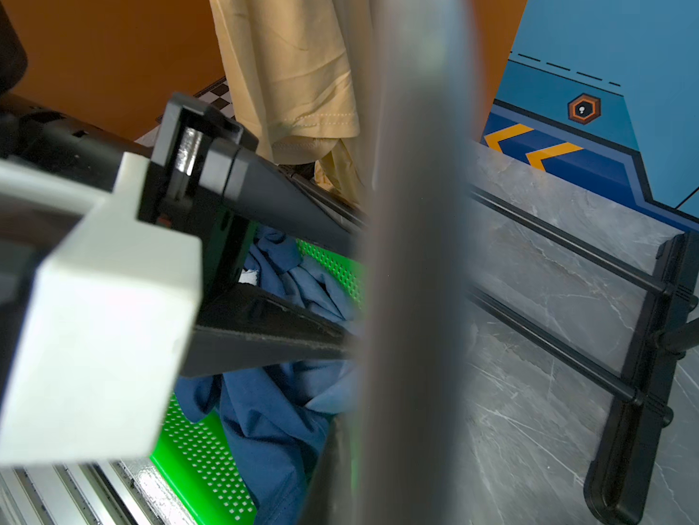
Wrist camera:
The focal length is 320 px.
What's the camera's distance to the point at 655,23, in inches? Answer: 14.9 in
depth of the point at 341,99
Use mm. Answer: 238 mm
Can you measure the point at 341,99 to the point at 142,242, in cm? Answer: 21.4 cm
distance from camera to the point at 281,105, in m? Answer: 0.232 m
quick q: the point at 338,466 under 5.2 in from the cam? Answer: Yes
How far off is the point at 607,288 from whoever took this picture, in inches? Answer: 17.9 in
